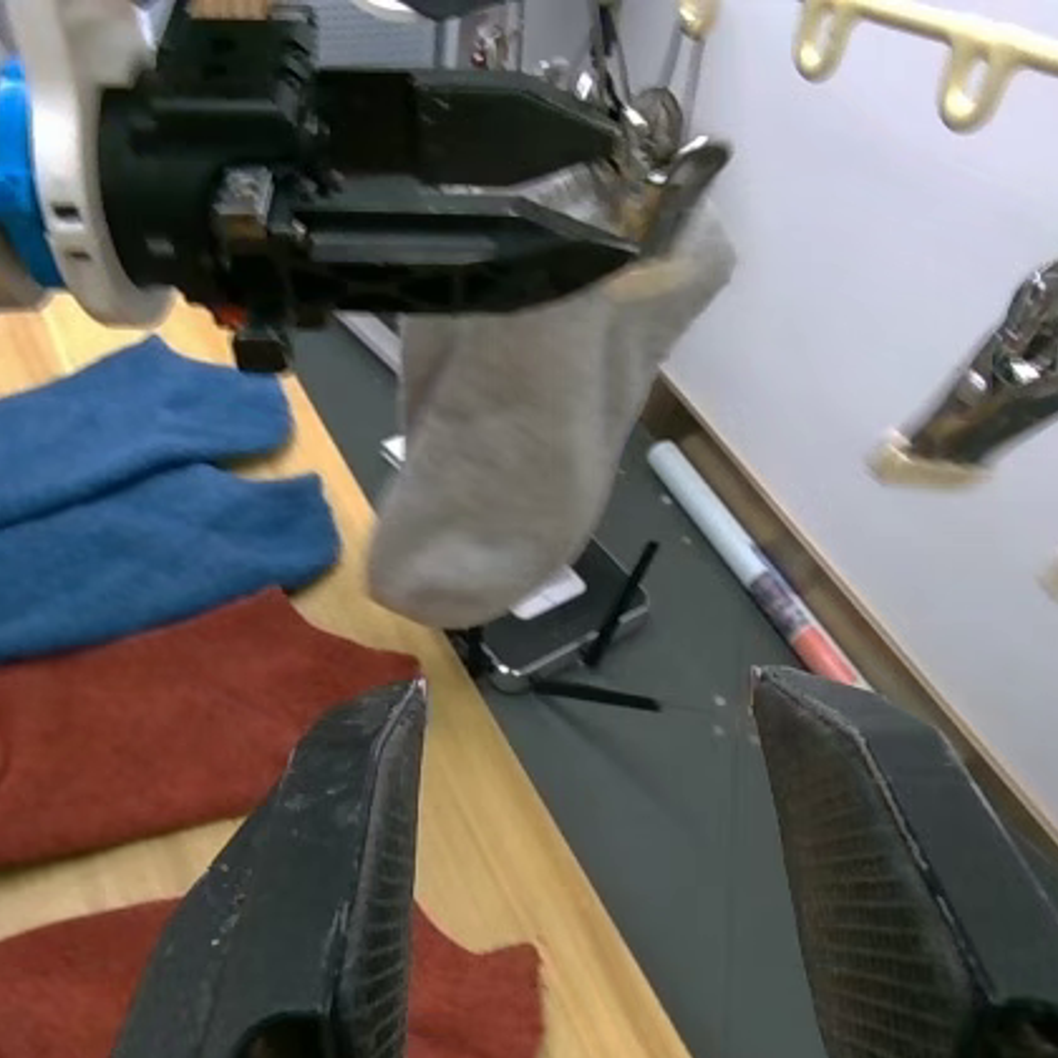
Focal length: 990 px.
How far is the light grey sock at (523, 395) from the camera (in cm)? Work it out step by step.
Actual size ≈ 8.2 cm
Edges: (404, 331), (621, 448)
Size in the image = √((621 - 404)² + (448 - 331)²) = 247 px
Depth = focal length · actual size / size in the image = 990 · 8.2 / 247 = 32.9 cm
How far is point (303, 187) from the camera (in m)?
0.210
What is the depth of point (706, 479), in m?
1.362
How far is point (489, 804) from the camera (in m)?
0.355
